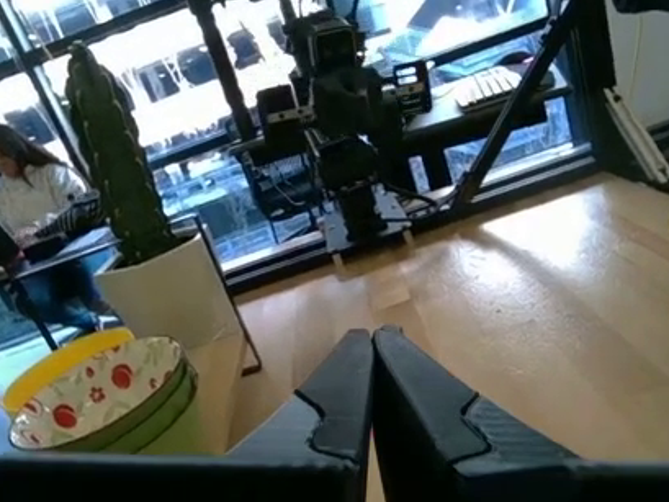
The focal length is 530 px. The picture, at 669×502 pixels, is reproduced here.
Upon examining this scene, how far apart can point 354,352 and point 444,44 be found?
11.290 ft

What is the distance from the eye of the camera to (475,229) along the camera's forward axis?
0.725 meters

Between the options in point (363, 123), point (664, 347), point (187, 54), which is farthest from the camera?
point (187, 54)

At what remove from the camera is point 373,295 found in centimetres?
64.4

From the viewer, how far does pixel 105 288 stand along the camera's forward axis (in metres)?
0.592

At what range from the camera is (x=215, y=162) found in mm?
3319

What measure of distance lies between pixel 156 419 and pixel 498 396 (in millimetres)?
251

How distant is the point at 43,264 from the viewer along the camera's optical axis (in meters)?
2.021

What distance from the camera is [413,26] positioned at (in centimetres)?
318.9

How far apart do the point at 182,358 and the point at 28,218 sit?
92.90 inches

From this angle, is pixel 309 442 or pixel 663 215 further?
pixel 663 215

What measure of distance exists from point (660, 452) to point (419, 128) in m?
0.937

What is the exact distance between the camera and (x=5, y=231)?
2.071 metres

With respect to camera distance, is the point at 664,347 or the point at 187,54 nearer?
the point at 664,347

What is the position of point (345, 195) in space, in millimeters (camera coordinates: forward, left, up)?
(766, -16, 80)

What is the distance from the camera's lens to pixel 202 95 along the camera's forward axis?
3.205 m

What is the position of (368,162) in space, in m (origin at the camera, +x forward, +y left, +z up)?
(0.730, -0.046, 0.121)

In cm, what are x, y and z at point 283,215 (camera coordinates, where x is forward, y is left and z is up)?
(279.9, 27.0, 19.0)

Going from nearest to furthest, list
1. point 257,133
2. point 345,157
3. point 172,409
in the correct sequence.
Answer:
1. point 172,409
2. point 345,157
3. point 257,133

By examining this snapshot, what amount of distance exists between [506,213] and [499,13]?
290.2cm

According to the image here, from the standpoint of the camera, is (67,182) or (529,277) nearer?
(529,277)

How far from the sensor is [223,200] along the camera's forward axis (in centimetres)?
338.2

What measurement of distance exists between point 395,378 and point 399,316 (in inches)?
19.60
